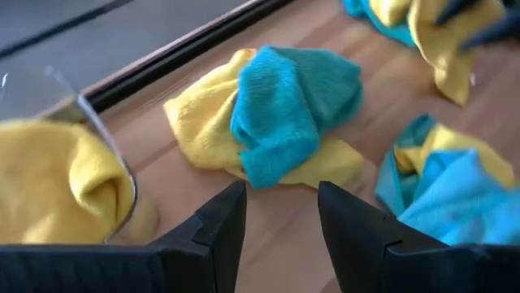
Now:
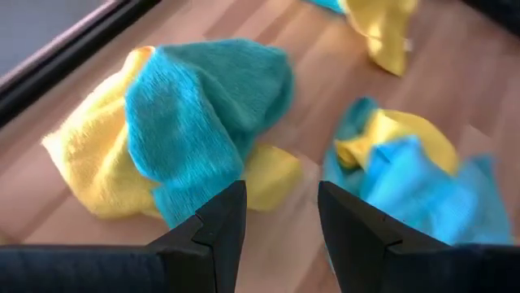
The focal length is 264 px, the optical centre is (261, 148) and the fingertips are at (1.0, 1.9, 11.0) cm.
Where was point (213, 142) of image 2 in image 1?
[299, 117]
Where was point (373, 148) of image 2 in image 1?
[430, 154]
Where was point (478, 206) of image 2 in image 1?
out of view
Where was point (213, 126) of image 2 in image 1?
[301, 105]
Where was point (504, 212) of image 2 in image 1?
out of view
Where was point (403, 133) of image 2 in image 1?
[462, 145]
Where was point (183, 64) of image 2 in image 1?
[284, 58]
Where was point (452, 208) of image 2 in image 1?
[507, 214]
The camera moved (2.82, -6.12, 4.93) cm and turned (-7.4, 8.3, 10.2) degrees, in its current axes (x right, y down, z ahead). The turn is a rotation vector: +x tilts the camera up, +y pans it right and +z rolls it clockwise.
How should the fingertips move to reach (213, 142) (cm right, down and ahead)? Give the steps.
In image 1: (299, 117)
Lens distortion: small
Corrected for the turn = (299, 117) rotated by (7.4, -8.3, -10.2) degrees = (252, 79)
Parallax in y = 79 - 142 = -63 px
Pixels from centre = 79 - 148 = -69 px
Depth = (focal length * move down - pixels from centre * move ahead) / parallax = (264 * (-6.12) - (-69) * 4.93) / (-63) = (-1615.68 - (-340.17)) / (-63) = -1275.51 / (-63) = 20.2 cm
Right of the camera = (x - centre x) * depth / focal length = (213 - 261) * 20.2 / 264 = -3.7 cm
Down from the camera = (y - centre y) * depth / focal length = (142 - 148) * 20.2 / 264 = -0.5 cm
From the fingertips = (right, down, depth) - fingertips = (-3.7, -0.5, 20.2) - (1.0, 1.9, 11.0) = (-4.7, -2.4, 9.2) cm
Between the fingers? no
